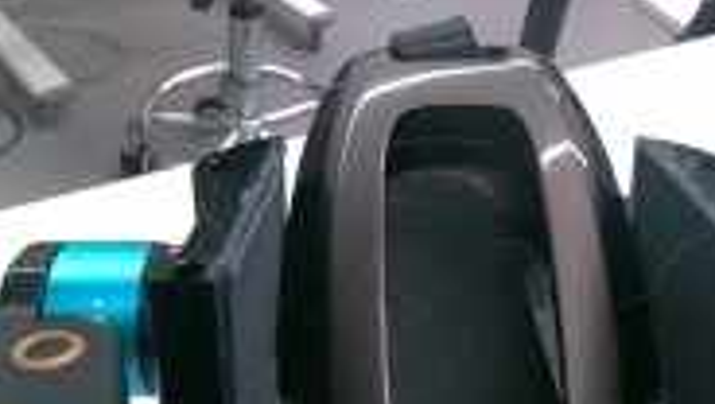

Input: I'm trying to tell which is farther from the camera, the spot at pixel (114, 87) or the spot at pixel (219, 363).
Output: The spot at pixel (114, 87).
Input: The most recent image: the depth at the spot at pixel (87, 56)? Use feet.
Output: Around 5.5 feet.
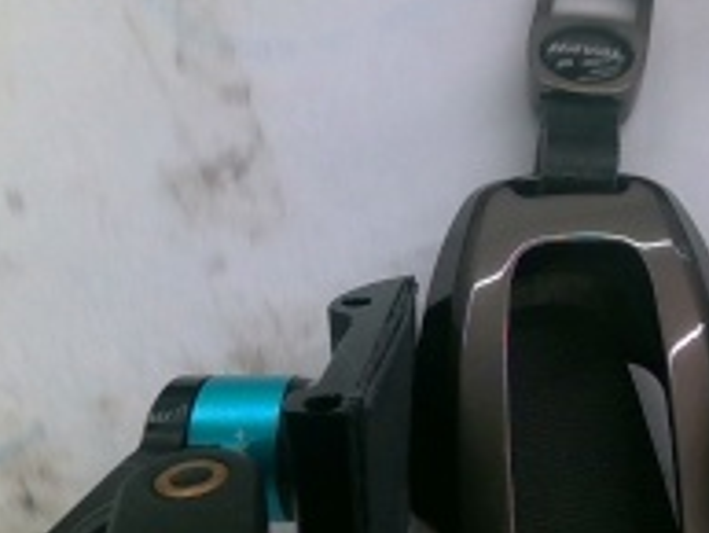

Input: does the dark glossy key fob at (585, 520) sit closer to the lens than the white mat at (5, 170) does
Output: Yes.
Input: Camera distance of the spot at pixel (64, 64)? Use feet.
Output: Around 0.5 feet.
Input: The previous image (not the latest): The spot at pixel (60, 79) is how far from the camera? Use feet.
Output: Around 4.9 feet.
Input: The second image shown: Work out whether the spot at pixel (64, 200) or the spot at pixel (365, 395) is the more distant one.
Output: The spot at pixel (64, 200).
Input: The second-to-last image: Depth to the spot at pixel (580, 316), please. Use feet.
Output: Around 0.3 feet.
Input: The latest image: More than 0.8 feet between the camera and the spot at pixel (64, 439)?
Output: No.
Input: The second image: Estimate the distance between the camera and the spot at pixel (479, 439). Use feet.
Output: Around 0.3 feet.
